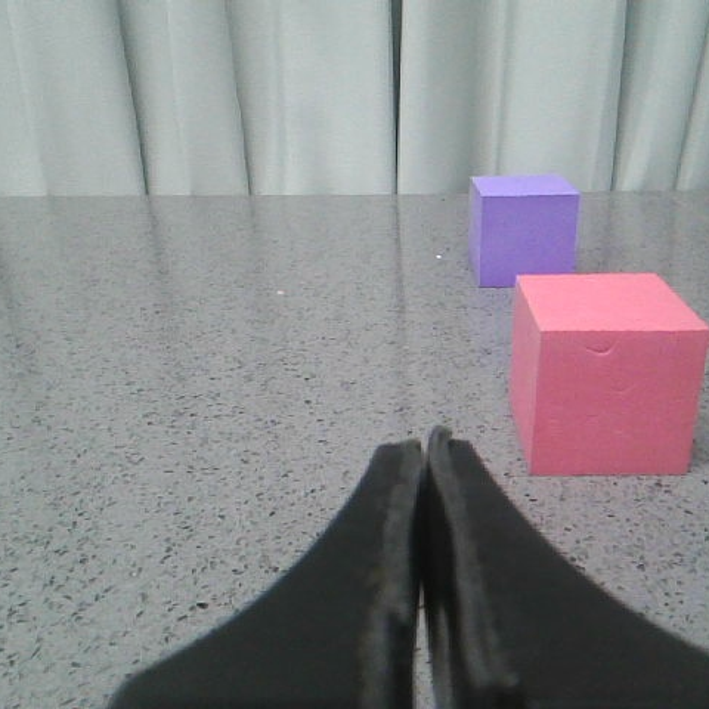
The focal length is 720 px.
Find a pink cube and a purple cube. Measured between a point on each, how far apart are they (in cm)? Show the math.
Pink cube: pixel (609, 346), depth ≈ 25.1 cm
Purple cube: pixel (525, 214), depth ≈ 44.5 cm
Offset in the image plane ≈ 7.4 cm
Depth offset = 44.5 - 25.1 = 19.4 cm
Total distance = sqrt(offset in the image plane^2 + depth offset^2) = sqrt(7.4^2 + 19.4^2) = 20.8 cm
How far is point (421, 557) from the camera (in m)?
0.10
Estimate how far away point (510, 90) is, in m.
0.68
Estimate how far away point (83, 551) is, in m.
0.23
